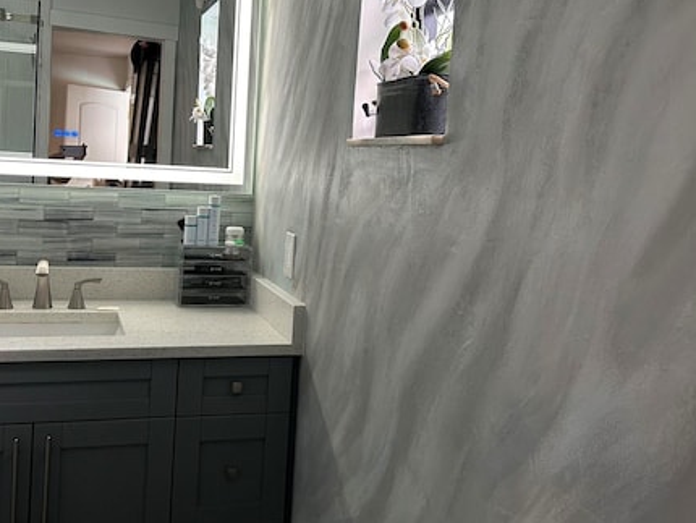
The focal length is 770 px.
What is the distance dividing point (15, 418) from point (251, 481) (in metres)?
0.65

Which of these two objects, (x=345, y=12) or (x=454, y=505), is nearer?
(x=454, y=505)

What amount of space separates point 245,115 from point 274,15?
35 cm

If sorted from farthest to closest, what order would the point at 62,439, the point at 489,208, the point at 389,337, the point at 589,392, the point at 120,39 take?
1. the point at 120,39
2. the point at 62,439
3. the point at 389,337
4. the point at 489,208
5. the point at 589,392

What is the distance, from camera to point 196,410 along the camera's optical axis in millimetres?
2029

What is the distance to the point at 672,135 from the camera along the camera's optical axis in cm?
83

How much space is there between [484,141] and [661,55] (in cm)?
38

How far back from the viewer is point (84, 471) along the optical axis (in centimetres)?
196

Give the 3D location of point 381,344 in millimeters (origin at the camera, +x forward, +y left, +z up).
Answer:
(1578, -66, -166)

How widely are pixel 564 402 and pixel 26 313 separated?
1.74 meters

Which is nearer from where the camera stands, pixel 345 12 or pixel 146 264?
pixel 345 12

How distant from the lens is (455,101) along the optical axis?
1287 millimetres

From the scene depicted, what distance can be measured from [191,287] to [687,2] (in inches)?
74.8

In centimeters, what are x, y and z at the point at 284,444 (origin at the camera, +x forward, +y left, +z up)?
(213, 18, -50)

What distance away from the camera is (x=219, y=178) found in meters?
2.60

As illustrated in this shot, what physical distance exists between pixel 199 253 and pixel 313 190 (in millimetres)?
606

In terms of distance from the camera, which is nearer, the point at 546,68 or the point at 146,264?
the point at 546,68

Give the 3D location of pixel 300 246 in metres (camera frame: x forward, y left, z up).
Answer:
(2.12, 0.13, 0.04)

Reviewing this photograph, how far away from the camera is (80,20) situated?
2374 millimetres

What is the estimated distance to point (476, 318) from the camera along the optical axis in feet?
4.03

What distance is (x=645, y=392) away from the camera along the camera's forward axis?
87 centimetres

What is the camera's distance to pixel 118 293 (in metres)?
2.52

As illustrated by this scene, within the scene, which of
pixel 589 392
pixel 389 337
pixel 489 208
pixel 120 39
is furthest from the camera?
pixel 120 39
